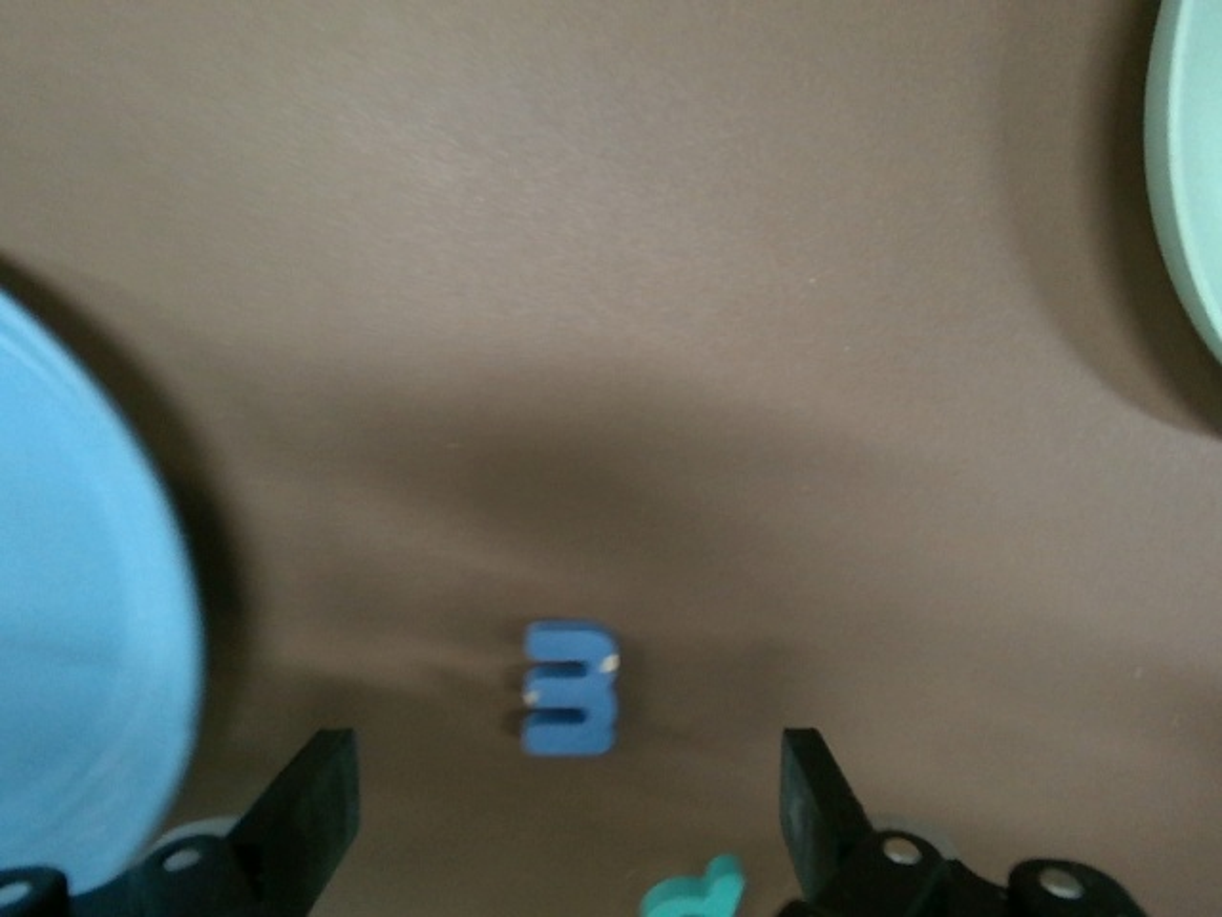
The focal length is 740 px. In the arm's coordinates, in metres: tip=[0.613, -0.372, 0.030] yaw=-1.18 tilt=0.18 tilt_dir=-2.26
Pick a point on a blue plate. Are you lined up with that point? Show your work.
Blue plate: at (100, 616)
Spot straight below the gripper: (567, 668)
Error right in the picture ≈ -0.113 m
Error up in the picture ≈ 0.024 m
Picture right, in the arm's axes = (cos(yaw), sin(yaw)) = (cos(-1.18), sin(-1.18)) = (0.381, -0.925)
Picture up, in the arm's axes = (-sin(yaw), cos(yaw)) = (0.925, 0.381)
Move = error right × picture right + error up × picture up = -0.113 × (0.381, -0.925) + 0.024 × (0.925, 0.381) = (-0.021, 0.114) m
Goal = tip + move = (0.613, -0.372) + (-0.021, 0.114) = (0.592, -0.258) m
Distance to move = √((-0.021)² + 0.114²) = 0.116 m
Lined up (within 0.02 m)? 0.116 ≥ 0.02, so no
